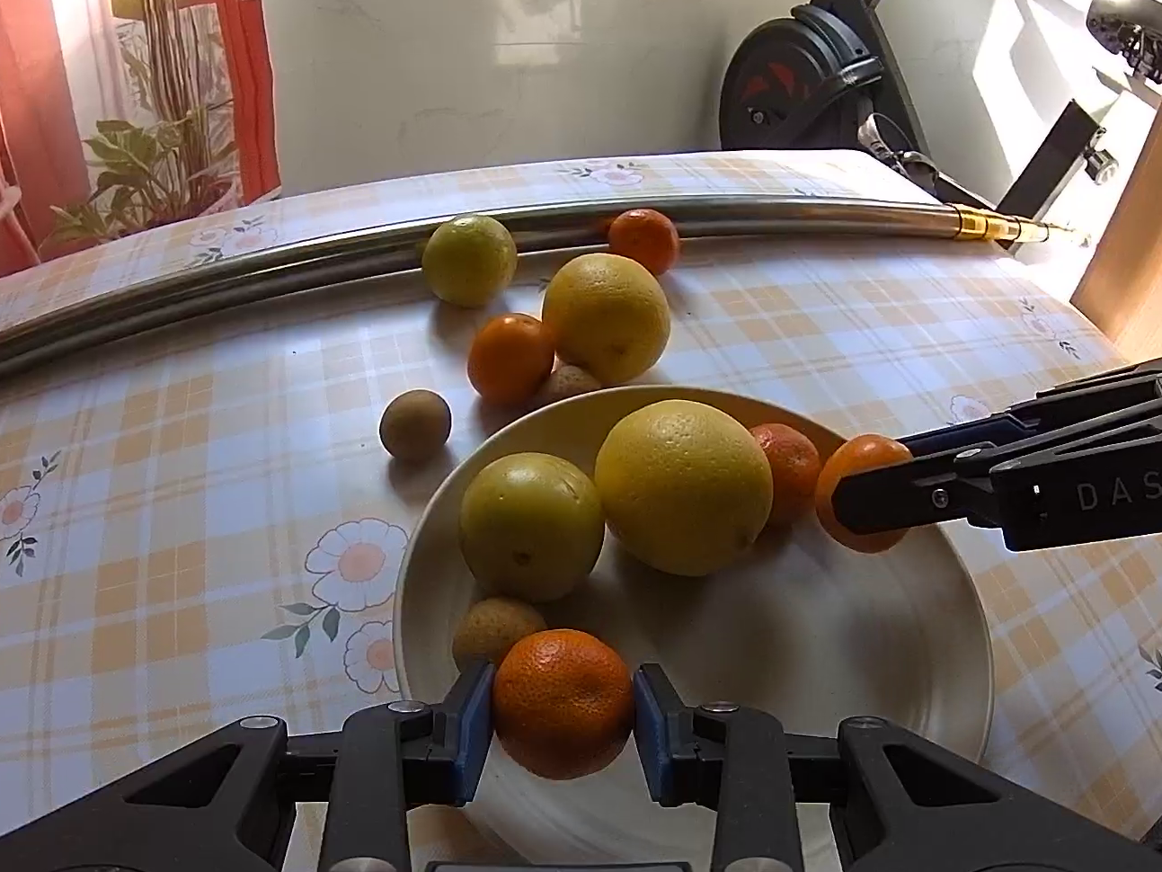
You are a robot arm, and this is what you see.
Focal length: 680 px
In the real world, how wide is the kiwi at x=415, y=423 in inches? 1.1 inches.
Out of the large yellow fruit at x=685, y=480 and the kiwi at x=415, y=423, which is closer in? The large yellow fruit.
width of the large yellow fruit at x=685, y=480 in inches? 2.2 inches.
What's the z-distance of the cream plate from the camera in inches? 8.8 inches.
